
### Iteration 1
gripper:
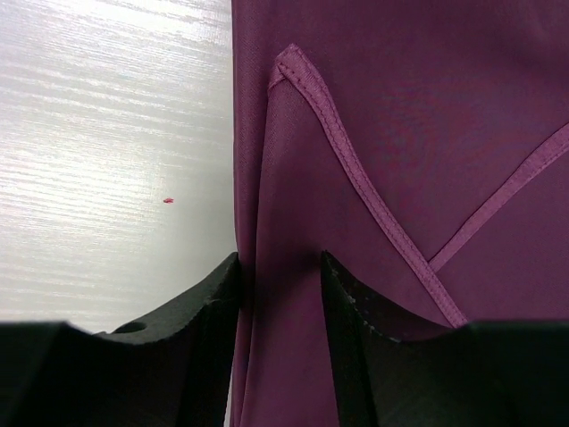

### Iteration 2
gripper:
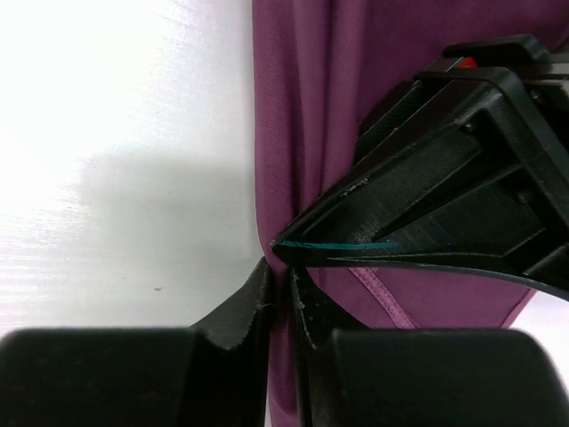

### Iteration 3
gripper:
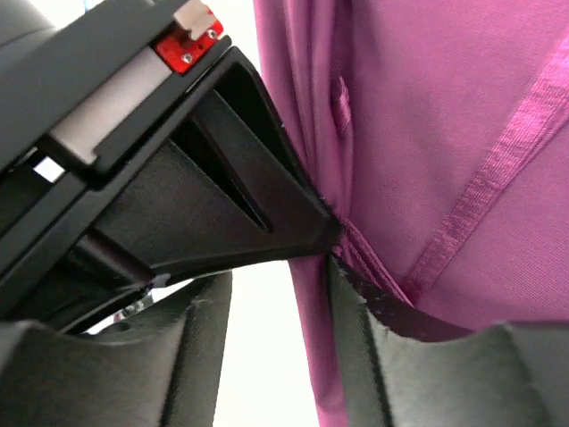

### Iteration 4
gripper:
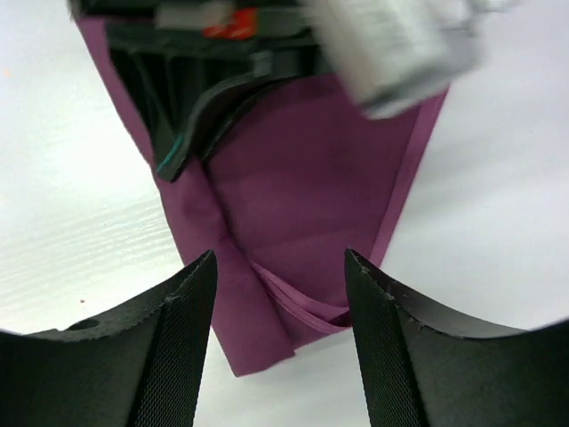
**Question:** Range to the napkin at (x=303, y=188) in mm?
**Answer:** Maybe 235 mm.

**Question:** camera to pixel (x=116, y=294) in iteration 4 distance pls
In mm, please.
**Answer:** Maybe 226 mm.

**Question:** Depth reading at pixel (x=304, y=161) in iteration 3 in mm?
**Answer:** Approximately 137 mm.

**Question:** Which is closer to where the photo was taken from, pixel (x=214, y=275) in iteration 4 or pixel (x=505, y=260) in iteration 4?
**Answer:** Pixel (x=214, y=275) in iteration 4 is closer to the camera.

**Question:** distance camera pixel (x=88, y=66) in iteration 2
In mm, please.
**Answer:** Roughly 106 mm from the viewpoint.

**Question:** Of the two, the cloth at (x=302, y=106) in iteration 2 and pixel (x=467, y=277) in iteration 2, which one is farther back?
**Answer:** Pixel (x=467, y=277) in iteration 2, by depth.

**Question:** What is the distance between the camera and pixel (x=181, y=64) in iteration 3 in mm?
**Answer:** Depth: 80 mm.

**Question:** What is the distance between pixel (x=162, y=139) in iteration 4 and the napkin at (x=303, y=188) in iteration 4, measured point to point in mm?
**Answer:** approx 94 mm

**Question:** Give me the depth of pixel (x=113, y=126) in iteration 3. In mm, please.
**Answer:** 70 mm, roughly.

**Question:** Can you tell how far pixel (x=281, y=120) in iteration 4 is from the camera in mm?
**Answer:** Approximately 235 mm.

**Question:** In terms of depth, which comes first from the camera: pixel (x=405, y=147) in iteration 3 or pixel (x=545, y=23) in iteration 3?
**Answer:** Pixel (x=545, y=23) in iteration 3 is nearer the lens.

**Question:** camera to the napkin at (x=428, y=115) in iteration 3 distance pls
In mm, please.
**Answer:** Roughly 111 mm.

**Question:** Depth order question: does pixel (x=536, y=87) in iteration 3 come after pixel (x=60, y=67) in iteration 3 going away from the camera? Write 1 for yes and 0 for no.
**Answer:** 1

